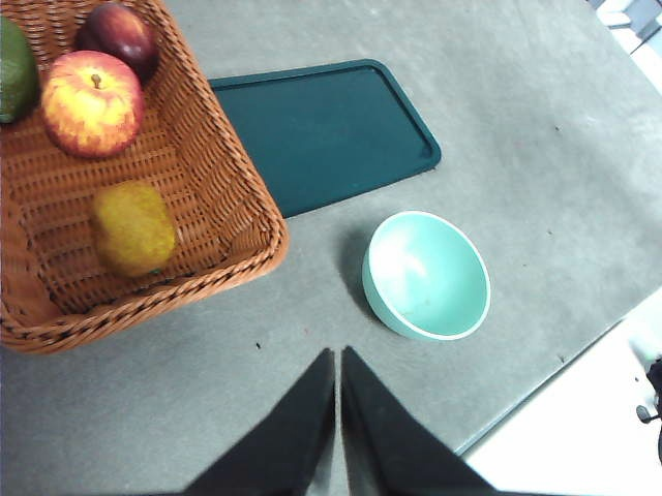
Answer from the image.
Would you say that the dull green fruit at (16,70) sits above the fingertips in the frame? Yes
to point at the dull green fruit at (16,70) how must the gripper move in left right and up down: 23.3 centimeters to the left and 7.3 centimeters up
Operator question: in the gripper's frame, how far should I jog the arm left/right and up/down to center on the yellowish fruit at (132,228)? 14.1 centimeters to the left and 2.9 centimeters down
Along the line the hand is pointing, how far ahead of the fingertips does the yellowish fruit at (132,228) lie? About 19.9 centimeters
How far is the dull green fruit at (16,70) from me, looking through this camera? About 33.7 centimeters
